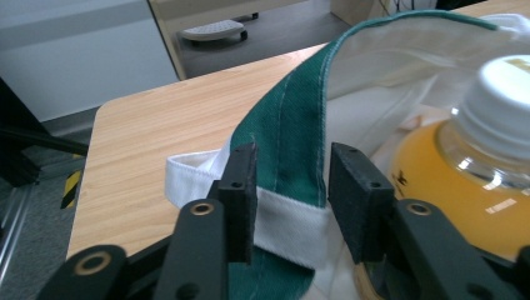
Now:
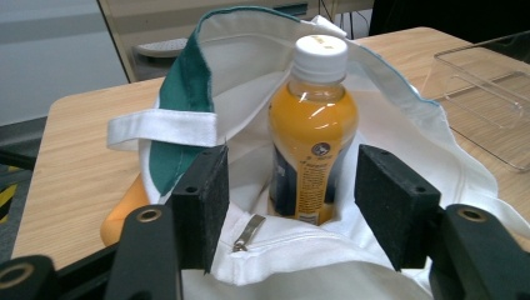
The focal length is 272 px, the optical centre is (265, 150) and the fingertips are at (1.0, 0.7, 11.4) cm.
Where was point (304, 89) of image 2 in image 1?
[471, 154]
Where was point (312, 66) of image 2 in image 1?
[509, 127]
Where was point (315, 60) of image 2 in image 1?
[521, 117]
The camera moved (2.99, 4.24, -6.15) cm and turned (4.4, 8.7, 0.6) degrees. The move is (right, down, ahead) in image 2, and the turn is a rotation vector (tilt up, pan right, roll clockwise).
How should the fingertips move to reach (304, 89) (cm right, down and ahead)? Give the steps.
Same point in image 1: (471, 154)
Lens distortion: small
Without the rotation = (471, 154) rotated by (-4.4, -8.7, -0.6) degrees = (413, 172)
Parallax in x = 413 − 304 = 109 px
Pixels from centre = 413 − 265 = 148 px
Depth = (focal length × move right − pixels from centre × move ahead) / parallax = (272 × 2.99 − 148 × (-6.15)) / 109 = (813.28 − (-910.2)) / 109 = 1723.48 / 109 = 15.8 cm
Right of the camera = (x − centre x) × depth / focal length = (304 − 265) × 15.8 / 272 = 2.3 cm
Down from the camera = (y − centre y) × depth / focal length = (89 − 150) × 15.8 / 272 = -3.5 cm
Offset = (right, down, depth) − fingertips = (2.3, -3.5, 15.8) − (1.0, 0.7, 11.4) = (1.3, -4.2, 4.4) cm
Would the fingertips close on that exact spot? no
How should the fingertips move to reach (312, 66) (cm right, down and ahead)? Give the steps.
Same point in image 1: (509, 127)
Lens distortion: small
Without the rotation = (509, 127) rotated by (-4.4, -8.7, -0.6) degrees = (442, 147)
Parallax in x = 442 − 312 = 130 px
Pixels from centre = 442 − 265 = 177 px
Depth = (focal length × move right − pixels from centre × move ahead) / parallax = (272 × 2.99 − 177 × (-6.15)) / 130 = (813.28 − (-1088.55)) / 130 = 1901.83 / 130 = 14.6 cm
Right of the camera = (x − centre x) × depth / focal length = (312 − 265) × 14.6 / 272 = 2.5 cm
Down from the camera = (y − centre y) × depth / focal length = (66 − 150) × 14.6 / 272 = -4.5 cm
Offset = (right, down, depth) − fingertips = (2.5, -4.5, 14.6) − (1.0, 0.7, 11.4) = (1.5, -5.2, 3.2) cm
Would the fingertips close on that exact spot? no
